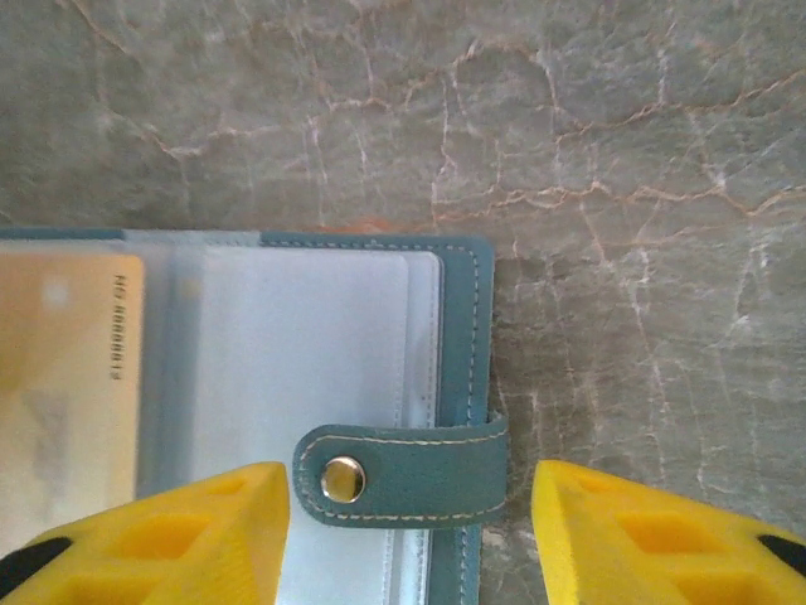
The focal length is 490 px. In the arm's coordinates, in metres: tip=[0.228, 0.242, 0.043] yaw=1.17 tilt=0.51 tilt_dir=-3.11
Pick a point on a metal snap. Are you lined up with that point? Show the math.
Metal snap: at (343, 478)
Going straight down, the gripper lands at: (420, 466)
Offset right in the picture ≈ -0.016 m
Offset up in the picture ≈ -0.003 m
Picture right, in the arm's axes = (cos(yaw), sin(yaw)) = (cos(1.17), sin(1.17)) = (0.390, 0.921)
Picture up, in the arm's axes = (-sin(yaw), cos(yaw)) = (-0.921, 0.390)
Move = offset right × picture right + offset up × picture up = -0.016 × (0.390, 0.921) + (-0.003) × (-0.921, 0.390) = (-0.003, -0.016) m
Target = tip + move = (0.228, 0.242) + (-0.003, -0.016) = (0.225, 0.226) m
Length of the move = √((-0.003)² + (-0.016)²) = 0.016 m
Lined up (within 0.02 m)? 0.016 < 0.02, so yes
